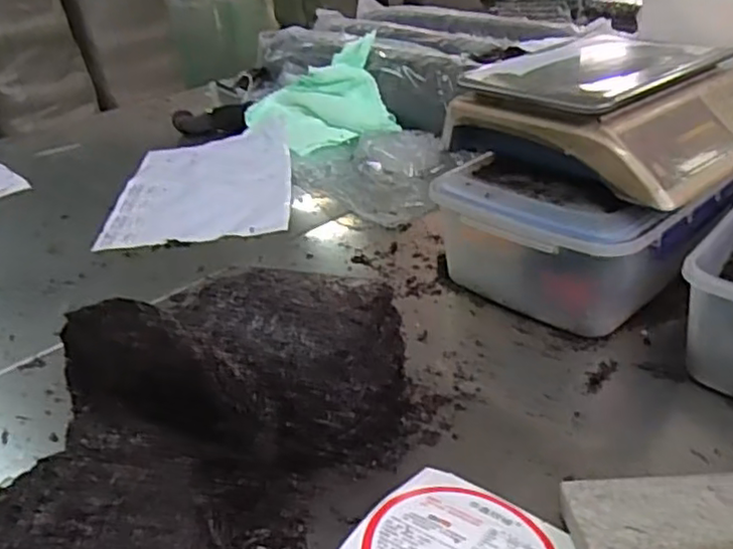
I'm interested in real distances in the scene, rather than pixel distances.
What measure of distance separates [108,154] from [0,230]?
0.35m

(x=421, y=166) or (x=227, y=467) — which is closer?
(x=227, y=467)

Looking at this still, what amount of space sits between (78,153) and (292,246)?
2.288ft

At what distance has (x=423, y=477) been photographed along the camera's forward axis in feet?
2.08

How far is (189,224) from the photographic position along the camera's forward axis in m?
1.19

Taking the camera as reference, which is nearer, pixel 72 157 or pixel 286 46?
pixel 72 157

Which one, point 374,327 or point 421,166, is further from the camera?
point 421,166

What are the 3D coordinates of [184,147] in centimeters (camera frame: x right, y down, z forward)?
(-39.9, -28.0, 150.7)

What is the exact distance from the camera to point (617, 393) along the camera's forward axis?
2.440 feet

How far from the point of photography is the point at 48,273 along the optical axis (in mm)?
1077

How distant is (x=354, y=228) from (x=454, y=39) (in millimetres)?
745

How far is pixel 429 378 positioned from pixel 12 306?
626 millimetres

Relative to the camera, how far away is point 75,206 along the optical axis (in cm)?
127.7

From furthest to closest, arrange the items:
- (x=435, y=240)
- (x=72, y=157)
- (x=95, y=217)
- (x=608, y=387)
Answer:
(x=72, y=157) → (x=95, y=217) → (x=435, y=240) → (x=608, y=387)

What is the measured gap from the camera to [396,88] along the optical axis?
145.0 centimetres

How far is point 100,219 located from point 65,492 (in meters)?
0.74

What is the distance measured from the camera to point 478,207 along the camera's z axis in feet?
2.75

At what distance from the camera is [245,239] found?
1.14 meters

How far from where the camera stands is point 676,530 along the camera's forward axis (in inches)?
20.51

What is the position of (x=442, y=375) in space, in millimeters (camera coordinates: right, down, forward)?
(90, 120, 797)

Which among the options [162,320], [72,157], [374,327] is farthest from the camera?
[72,157]

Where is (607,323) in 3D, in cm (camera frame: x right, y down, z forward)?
(29.7, 6.0, 81.7)

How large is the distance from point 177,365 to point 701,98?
0.71 m
